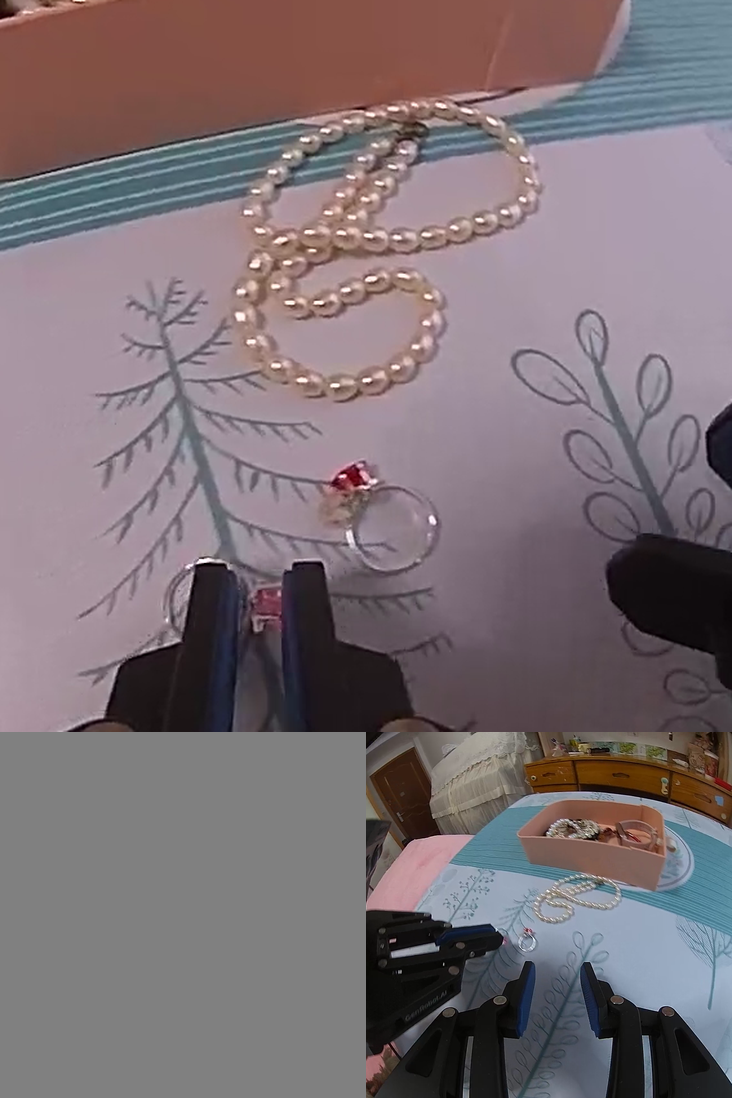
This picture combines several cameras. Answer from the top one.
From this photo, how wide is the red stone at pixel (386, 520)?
It's about 0.6 inches across.
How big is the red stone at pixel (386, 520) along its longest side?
Maybe 0.9 inches.
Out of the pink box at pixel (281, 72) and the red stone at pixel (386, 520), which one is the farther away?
The farther one is the pink box.
